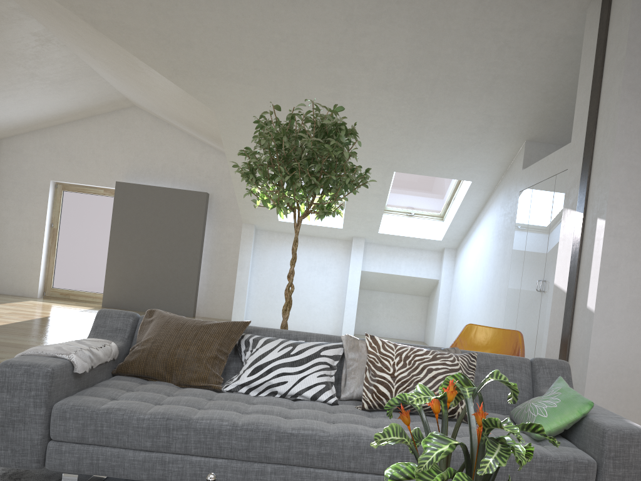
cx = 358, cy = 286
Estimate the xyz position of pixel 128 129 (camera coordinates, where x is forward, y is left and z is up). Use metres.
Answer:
(10.13, 4.20, 2.87)

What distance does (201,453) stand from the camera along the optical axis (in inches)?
82.4

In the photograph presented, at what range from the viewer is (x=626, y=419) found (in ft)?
7.62

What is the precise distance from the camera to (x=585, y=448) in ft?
7.51

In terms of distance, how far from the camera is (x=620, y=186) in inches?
157

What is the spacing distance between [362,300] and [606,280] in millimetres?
6597

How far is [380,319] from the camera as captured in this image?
10373 mm

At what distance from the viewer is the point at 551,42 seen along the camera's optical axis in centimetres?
513

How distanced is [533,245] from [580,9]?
2.23 metres

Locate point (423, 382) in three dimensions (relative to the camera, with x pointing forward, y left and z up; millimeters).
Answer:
(2508, -291, -432)

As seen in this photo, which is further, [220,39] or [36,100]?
[36,100]

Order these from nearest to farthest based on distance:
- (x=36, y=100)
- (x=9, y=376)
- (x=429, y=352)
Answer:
(x=9, y=376), (x=429, y=352), (x=36, y=100)

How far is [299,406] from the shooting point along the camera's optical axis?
247 centimetres

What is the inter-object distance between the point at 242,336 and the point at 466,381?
66.5 inches

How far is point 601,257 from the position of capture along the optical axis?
3986 mm

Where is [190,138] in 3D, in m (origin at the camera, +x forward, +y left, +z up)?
(10.18, 3.08, 2.71)

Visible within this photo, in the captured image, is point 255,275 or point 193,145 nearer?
point 255,275

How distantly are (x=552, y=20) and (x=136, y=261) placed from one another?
7759 mm

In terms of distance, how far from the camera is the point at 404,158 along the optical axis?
7067mm

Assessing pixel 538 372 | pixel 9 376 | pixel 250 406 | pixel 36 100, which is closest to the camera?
pixel 9 376

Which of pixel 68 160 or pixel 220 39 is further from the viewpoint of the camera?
pixel 68 160

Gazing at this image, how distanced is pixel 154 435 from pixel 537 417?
1.58 meters

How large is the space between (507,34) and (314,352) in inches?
153
